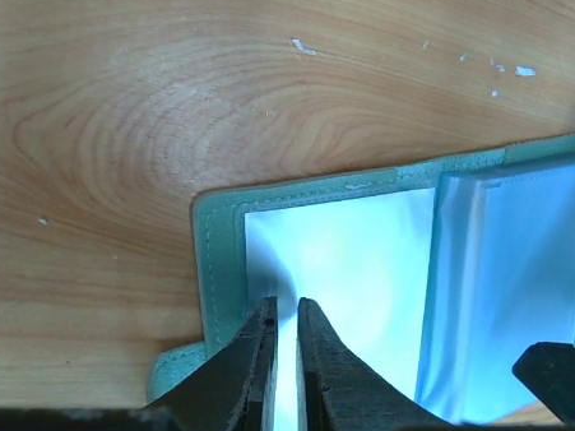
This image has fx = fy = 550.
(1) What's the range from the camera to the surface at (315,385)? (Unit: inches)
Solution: 3.4 inches.
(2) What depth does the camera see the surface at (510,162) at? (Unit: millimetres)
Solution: 180 millimetres.
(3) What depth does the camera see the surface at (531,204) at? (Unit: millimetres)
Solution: 177 millimetres.
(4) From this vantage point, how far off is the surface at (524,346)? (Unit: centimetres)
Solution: 19.4 centimetres.
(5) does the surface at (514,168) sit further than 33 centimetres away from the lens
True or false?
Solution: False.
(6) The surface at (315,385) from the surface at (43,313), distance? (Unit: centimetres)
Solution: 7.3 centimetres.
